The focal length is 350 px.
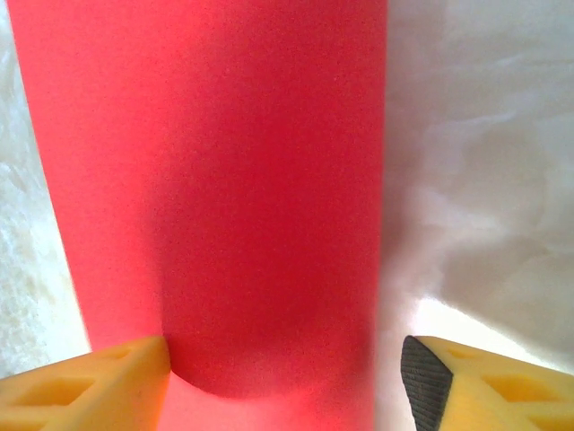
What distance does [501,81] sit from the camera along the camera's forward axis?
0.083 meters

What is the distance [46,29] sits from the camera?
0.084 m

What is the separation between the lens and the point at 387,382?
124 mm

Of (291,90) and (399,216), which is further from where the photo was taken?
(399,216)

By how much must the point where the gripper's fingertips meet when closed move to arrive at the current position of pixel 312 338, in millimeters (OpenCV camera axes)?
(6, -3, 3)

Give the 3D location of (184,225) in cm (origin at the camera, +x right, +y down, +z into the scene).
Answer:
(-2.6, 0.2, 8.8)

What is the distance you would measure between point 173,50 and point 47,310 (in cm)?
31.0

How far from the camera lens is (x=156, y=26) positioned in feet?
0.254

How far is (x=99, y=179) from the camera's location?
91 mm

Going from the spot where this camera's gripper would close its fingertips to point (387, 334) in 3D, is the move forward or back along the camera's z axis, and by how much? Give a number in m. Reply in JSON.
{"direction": "forward", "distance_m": 0.026}

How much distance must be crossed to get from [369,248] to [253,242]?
0.033 meters

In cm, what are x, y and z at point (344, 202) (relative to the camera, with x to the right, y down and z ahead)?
(1.4, -0.4, 8.9)

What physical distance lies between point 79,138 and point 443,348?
0.103 m

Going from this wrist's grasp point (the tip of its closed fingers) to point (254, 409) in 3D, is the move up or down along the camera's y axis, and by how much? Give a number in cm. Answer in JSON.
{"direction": "down", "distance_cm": 1.9}

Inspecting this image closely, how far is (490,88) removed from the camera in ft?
0.279

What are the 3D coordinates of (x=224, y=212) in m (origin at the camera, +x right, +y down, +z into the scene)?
(-0.015, -0.002, 0.086)

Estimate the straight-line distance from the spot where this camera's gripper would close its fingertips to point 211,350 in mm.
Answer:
22

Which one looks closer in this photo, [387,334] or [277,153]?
[277,153]

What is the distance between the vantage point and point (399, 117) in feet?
0.324

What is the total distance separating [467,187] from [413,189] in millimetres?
14

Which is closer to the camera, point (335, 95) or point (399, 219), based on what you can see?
point (335, 95)

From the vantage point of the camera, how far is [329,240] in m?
0.090

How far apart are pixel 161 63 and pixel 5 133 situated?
24.8cm

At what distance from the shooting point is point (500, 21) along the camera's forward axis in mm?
80
